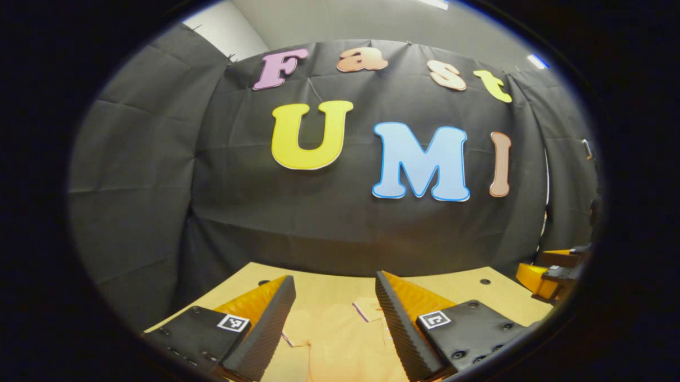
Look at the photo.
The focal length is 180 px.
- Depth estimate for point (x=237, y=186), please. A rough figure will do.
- 0.74 m
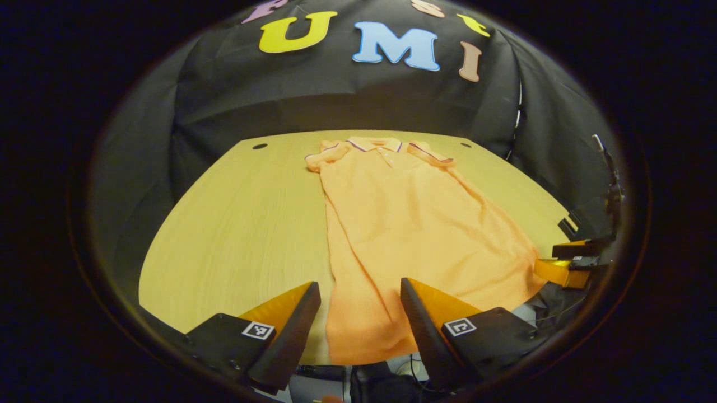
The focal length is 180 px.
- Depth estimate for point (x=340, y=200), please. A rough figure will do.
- 0.31 m
